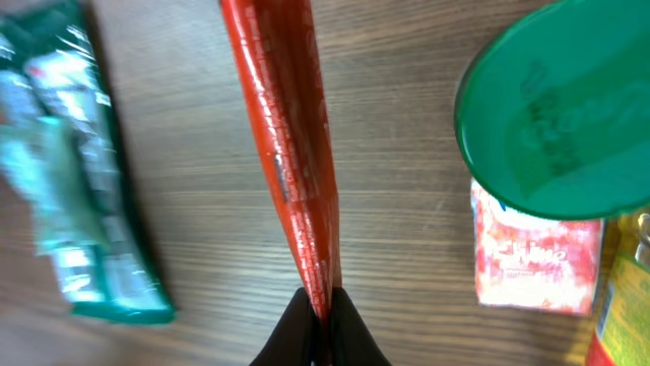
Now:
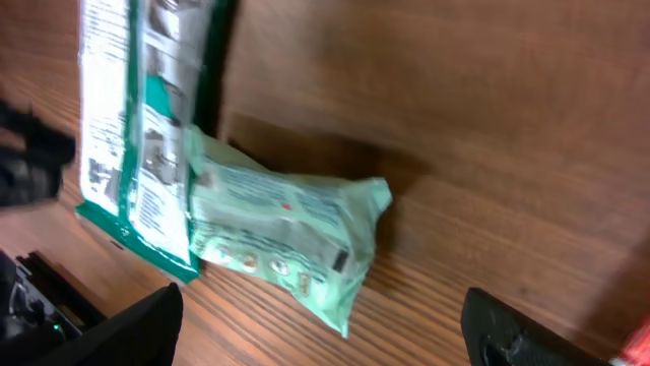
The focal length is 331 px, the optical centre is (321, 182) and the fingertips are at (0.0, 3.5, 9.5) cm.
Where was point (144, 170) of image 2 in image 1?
[109, 256]
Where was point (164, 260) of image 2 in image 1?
[147, 316]
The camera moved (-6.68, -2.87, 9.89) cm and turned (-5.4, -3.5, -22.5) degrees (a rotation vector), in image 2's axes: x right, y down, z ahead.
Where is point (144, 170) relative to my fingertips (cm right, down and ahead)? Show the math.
In image 1: (109, 256)
Lens distortion: small
Corrected for the turn = (109, 256) rotated by (5.4, 3.5, 22.5) degrees = (131, 144)
Parallax in y = 144 - 170 = -26 px
Pixels from centre = 144 - 182 = -38 px
Depth = (focal length * move down - pixels from centre * move ahead) / parallax = (331 * (-2.87) - (-38) * 9.89) / (-26) = (-949.97 - (-375.82)) / (-26) = -574.15 / (-26) = 22.1 cm
Right of the camera = (x - centre x) * depth / focal length = (144 - 321) * 22.1 / 331 = -11.8 cm
Down from the camera = (y - centre y) * depth / focal length = (170 - 182) * 22.1 / 331 = -0.8 cm
From the fingertips = (right, down, depth) - fingertips = (-11.8, -0.8, 22.1) - (0.0, 3.5, 9.5) = (-11.8, -4.3, 12.6) cm
Between the fingers? no
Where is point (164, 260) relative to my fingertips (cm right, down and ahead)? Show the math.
In image 1: (147, 316)
Lens distortion: small
Corrected for the turn = (147, 316) rotated by (5.4, 3.5, 22.5) degrees = (146, 210)
Parallax in y = 210 - 260 = -50 px
Pixels from centre = 210 - 182 = 28 px
Depth = (focal length * move down - pixels from centre * move ahead) / parallax = (331 * (-2.87) - 28 * 9.89) / (-50) = (-949.97 - 276.92) / (-50) = -1226.89 / (-50) = 24.5 cm
Right of the camera: about -11.8 cm
Down from the camera: about 5.9 cm
From the fingertips = (right, down, depth) - fingertips = (-11.8, 5.9, 24.5) - (0.0, 3.5, 9.5) = (-11.8, 2.4, 15.0) cm
Between the fingers? no
